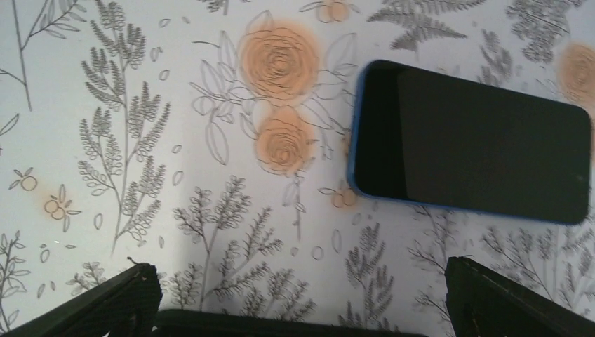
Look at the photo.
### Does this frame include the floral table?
Yep

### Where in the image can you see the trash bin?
No trash bin in view, so I can't say.

